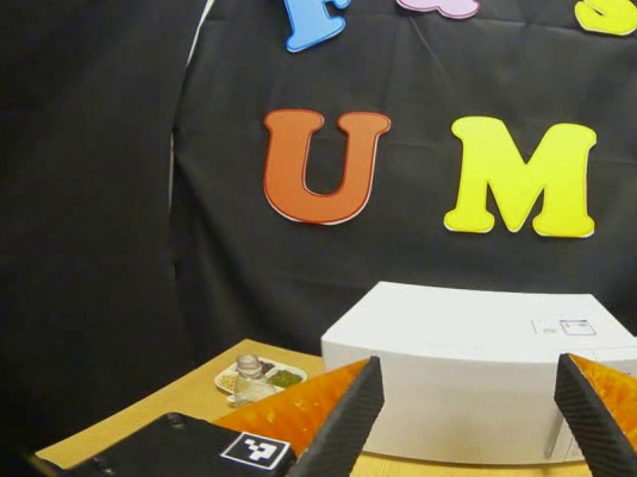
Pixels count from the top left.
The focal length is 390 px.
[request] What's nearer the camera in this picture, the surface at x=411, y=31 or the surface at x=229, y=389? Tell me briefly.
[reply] The surface at x=229, y=389.
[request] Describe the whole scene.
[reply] A wooden surface holds a large white box-like object, a pale dish with compartments of small food-like pieces, and a clear container. Behind it hangs a black cloth decorated with big colourful letters, including a U and an M. Dark gripper fingers with orange inner surfaces and a black-and-white square marker appear at the bottom.
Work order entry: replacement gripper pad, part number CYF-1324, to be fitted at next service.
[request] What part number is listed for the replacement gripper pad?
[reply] CYF-1324
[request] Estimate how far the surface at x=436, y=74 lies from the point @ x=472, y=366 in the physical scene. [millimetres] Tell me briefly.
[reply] I get 723 millimeters.
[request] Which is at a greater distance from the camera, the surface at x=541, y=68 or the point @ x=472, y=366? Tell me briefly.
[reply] The surface at x=541, y=68 is deeper.
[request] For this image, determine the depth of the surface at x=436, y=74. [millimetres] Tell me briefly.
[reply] Its depth is about 771 millimeters.
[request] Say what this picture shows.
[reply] A gripper with orange-lined fingers is held over a wooden table with a white box-like object and a divided dish, in front of a black curtain with colourful letters.
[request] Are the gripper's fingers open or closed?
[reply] The fingers are open.
